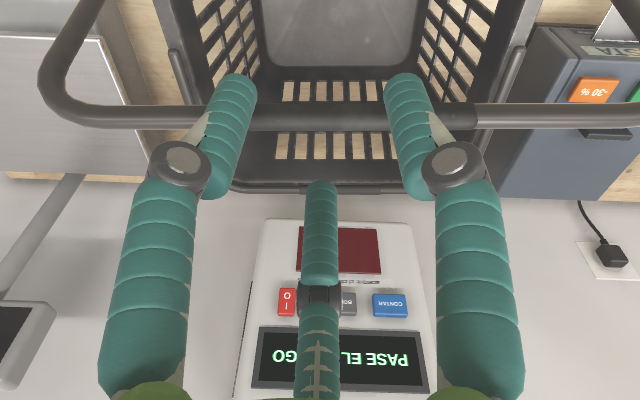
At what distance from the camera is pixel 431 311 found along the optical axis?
1.913 feet

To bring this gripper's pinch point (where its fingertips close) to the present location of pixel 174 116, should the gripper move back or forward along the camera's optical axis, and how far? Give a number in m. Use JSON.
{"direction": "forward", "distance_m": 0.019}

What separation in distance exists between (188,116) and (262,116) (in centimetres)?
3.1

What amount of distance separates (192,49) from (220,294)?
0.402 m

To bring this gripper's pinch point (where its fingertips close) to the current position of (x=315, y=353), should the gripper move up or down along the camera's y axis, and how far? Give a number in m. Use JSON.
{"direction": "down", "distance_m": 0.066}

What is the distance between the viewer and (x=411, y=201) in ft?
2.455

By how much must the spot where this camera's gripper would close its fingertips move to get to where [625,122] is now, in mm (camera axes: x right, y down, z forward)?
(123, -12, 15)

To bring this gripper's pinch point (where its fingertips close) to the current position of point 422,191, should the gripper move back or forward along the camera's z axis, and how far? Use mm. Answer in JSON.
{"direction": "back", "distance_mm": 37}

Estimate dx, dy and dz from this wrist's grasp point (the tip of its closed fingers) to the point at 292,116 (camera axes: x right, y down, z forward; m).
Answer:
(-0.011, -0.015, 0.017)

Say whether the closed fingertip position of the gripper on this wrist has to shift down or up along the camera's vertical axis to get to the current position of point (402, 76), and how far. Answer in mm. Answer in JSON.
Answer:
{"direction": "up", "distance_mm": 21}

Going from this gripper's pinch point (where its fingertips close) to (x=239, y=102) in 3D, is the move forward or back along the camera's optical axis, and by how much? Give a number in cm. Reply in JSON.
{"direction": "back", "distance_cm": 1.9}

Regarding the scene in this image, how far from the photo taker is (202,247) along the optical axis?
65.2 cm

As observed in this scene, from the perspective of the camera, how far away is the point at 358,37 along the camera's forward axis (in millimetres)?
516

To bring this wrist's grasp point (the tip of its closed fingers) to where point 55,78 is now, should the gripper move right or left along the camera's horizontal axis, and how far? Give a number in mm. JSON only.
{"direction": "left", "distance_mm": 120}

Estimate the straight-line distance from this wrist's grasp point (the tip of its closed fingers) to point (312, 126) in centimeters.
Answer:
2.2

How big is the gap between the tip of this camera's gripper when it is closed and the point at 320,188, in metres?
0.027

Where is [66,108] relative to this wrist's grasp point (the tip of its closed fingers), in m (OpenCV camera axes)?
(-0.107, -0.020, 0.022)

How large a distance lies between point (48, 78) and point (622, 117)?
0.803 ft

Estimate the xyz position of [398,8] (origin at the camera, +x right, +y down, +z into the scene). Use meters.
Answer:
(0.107, -0.261, 0.486)

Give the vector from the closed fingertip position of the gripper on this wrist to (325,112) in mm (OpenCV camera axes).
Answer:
(2, -17, 17)
